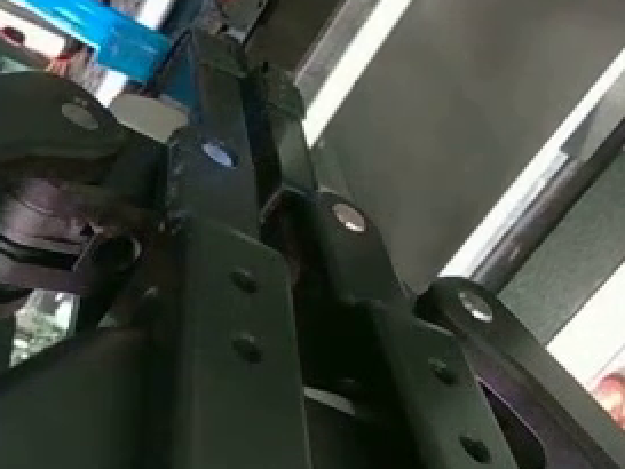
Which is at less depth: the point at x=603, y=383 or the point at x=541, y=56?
point at x=541, y=56
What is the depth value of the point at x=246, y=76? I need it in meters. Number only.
0.156
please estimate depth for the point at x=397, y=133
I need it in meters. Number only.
0.284
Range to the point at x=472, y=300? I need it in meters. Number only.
0.132
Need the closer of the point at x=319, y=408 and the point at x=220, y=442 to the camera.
point at x=220, y=442
